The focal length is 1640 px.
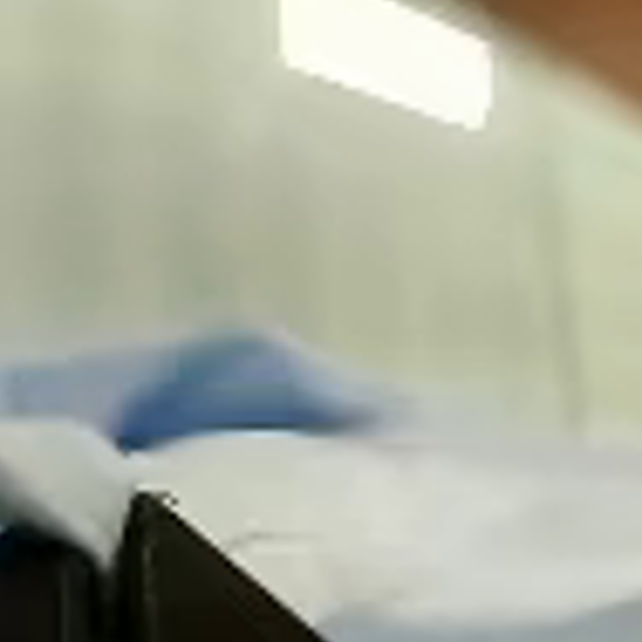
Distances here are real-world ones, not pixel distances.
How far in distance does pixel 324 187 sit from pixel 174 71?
12.3cm

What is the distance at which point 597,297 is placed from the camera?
1.040 m

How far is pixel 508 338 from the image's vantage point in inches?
35.81

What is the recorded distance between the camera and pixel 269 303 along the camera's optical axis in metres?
0.693

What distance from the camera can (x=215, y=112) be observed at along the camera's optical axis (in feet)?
2.204

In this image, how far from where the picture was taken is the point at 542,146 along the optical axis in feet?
3.284

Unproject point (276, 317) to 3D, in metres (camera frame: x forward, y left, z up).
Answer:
(0.694, 0.019, 0.001)

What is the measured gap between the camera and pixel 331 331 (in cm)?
73.5

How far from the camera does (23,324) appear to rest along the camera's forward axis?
54.5 cm

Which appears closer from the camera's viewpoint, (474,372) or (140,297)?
(140,297)

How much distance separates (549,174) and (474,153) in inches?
4.29

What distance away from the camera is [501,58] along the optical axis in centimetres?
97.2

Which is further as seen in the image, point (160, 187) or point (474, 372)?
point (474, 372)

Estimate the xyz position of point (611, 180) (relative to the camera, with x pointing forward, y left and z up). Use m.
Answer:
(1.099, -0.188, 0.092)

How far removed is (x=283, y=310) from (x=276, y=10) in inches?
5.42

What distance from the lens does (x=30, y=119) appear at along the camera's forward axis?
563mm

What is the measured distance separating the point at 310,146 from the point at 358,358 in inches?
3.88

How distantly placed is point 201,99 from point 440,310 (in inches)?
8.81

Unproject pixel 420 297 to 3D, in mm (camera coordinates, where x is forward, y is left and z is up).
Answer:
(823, -48, 12)

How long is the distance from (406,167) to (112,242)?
0.867ft

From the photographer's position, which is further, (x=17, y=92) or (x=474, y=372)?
(x=474, y=372)
